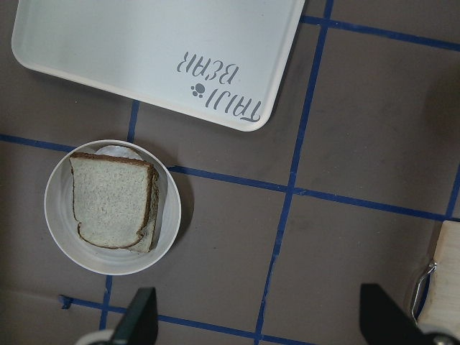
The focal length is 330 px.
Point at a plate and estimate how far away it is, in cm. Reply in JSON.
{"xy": [99, 260], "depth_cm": 50.8}
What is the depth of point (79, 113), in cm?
49.0
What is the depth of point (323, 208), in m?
0.50
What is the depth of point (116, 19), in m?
0.47
